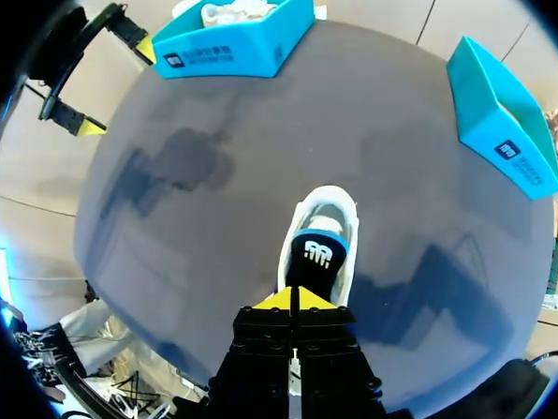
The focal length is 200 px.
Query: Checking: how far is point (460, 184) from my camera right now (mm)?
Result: 247
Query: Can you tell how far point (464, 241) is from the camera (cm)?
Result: 23.1
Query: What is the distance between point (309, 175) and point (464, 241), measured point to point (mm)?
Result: 309
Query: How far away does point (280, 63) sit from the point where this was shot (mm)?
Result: 333
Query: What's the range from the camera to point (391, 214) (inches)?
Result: 10.4
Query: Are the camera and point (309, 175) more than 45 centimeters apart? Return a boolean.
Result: False
